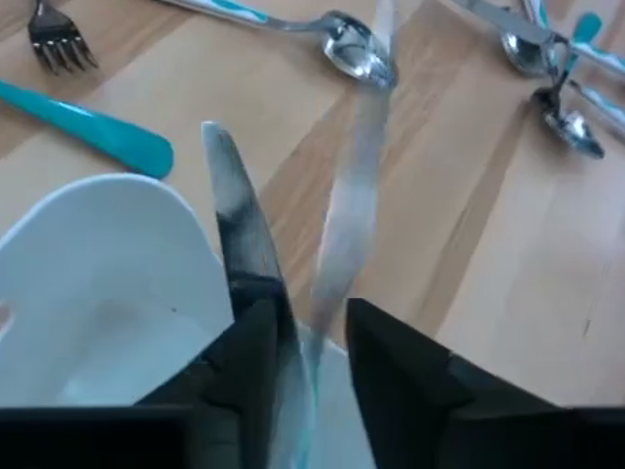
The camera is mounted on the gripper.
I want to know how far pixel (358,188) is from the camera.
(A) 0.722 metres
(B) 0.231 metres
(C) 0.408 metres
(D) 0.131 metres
(B) 0.231 metres
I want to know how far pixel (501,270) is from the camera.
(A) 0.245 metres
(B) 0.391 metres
(A) 0.245 metres
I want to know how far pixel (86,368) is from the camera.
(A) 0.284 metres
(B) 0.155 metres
(B) 0.155 metres
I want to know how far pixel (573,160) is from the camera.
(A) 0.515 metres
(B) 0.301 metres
(B) 0.301 metres
